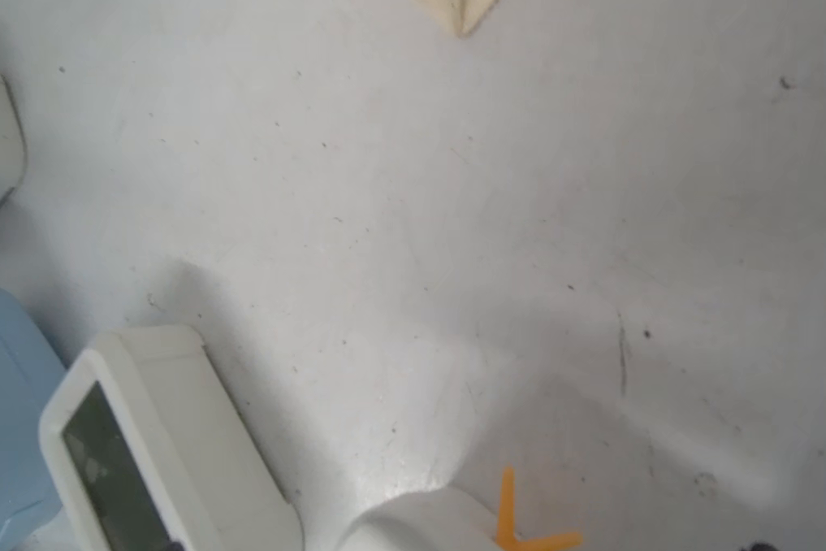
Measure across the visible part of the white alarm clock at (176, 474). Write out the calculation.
Real span ~ 5.9 cm
Edges: (74, 530), (249, 435)
Apparent span = sqrt((249 - 74)**2 + (530 - 435)**2) = 199 px
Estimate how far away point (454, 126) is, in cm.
13.6
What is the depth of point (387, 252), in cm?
14.6
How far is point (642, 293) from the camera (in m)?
0.12
